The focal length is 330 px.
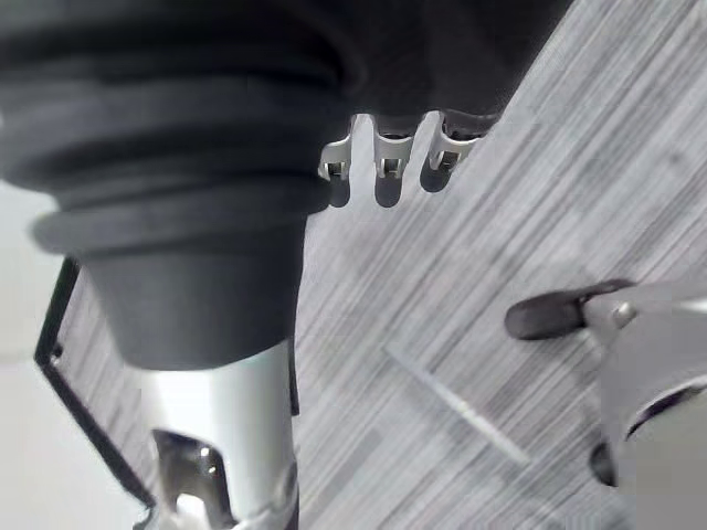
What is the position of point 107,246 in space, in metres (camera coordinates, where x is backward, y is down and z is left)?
(-0.047, -0.004, 0.034)

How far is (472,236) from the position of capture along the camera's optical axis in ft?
1.893

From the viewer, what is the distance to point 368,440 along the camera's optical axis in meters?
0.684

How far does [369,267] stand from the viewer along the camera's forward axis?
658 millimetres

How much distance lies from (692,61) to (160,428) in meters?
0.729

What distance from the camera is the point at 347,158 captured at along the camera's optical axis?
0.156 meters

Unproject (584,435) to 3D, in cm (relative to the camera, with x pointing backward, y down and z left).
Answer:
(-52.5, 24.9, -37.7)

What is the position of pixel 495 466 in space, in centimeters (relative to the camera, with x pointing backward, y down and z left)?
(-58.3, 32.9, -26.2)

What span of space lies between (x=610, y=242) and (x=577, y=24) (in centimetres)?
33.6

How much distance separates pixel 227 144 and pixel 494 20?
53 millimetres

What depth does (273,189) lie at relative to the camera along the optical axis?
5.2cm

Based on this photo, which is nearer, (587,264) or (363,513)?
(587,264)

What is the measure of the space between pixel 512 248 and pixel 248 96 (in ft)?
1.920

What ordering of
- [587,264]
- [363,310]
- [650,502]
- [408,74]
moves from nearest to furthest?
[408,74]
[650,502]
[587,264]
[363,310]

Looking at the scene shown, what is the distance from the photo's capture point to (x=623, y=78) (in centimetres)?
48.6

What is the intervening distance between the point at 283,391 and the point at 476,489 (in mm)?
692

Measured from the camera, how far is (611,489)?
513mm

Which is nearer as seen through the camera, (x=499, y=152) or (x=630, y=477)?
(x=630, y=477)

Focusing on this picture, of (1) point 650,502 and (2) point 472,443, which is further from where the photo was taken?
(2) point 472,443

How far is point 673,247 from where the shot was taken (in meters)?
0.473

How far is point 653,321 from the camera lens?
0.860 ft

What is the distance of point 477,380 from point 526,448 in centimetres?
13.2

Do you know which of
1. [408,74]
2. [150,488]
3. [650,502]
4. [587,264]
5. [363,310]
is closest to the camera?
[408,74]
